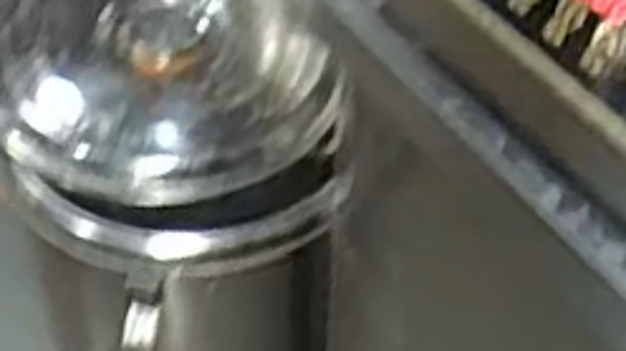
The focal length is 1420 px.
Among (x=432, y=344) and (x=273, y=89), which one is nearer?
(x=273, y=89)

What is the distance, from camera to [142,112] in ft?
4.167

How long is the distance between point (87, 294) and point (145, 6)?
35.7cm

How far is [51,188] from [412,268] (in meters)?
0.446

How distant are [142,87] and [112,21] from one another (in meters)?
0.071

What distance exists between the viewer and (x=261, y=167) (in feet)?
4.202

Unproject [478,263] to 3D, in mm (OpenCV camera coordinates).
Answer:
(179, 96, 1559)

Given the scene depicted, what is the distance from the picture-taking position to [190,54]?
132.7 cm

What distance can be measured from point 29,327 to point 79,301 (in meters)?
0.260

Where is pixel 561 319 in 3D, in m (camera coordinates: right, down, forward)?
(0.258, 0.150, 1.507)

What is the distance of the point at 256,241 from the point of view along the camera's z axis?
1286 millimetres

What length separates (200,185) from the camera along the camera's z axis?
130.6 centimetres

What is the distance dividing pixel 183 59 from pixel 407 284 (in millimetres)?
420

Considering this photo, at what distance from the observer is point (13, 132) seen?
4.360 feet

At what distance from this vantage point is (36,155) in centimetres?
133.7

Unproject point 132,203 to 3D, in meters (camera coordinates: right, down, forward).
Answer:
(-0.169, 0.026, 1.324)

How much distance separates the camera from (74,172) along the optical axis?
4.416ft

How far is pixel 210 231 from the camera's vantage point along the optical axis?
51.97 inches

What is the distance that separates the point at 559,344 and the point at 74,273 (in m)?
0.519
